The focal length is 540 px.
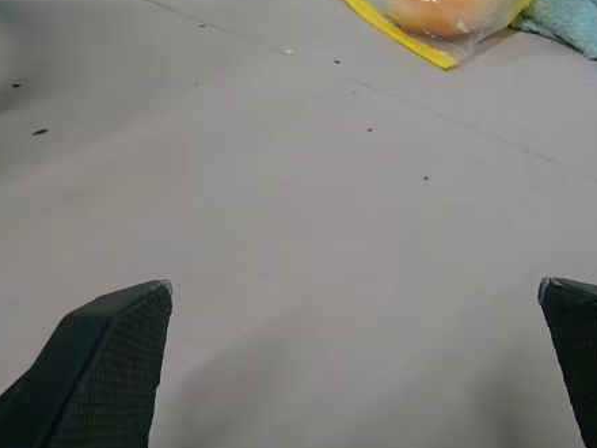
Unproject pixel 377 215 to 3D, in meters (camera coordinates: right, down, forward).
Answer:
(0.029, -0.003, 0.193)

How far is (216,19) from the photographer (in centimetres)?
33.6

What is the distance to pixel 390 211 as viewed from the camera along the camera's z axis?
0.195 meters

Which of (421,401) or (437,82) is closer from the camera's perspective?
(421,401)

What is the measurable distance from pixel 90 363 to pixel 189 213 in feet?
0.390

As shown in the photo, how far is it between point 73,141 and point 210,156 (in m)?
0.054

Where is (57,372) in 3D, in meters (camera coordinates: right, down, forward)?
(-0.029, 0.018, 0.065)

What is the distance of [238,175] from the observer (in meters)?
0.204

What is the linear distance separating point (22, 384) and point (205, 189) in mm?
135

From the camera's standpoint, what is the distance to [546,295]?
0.099 metres

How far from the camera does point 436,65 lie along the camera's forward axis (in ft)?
1.011

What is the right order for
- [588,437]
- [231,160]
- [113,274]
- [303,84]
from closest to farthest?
1. [588,437]
2. [113,274]
3. [231,160]
4. [303,84]

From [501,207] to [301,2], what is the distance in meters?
0.233

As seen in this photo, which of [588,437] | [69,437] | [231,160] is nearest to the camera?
[69,437]

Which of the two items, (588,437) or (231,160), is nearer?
(588,437)

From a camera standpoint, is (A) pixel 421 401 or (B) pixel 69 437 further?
(A) pixel 421 401

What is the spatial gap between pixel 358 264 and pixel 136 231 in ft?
0.238

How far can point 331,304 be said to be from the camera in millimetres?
156

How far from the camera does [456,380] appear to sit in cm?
13.6

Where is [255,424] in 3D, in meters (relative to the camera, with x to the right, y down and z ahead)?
(-0.010, 0.047, 0.124)

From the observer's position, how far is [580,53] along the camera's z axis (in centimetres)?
34.4

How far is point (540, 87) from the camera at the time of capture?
29.8 centimetres

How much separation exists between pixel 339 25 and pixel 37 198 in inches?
9.00
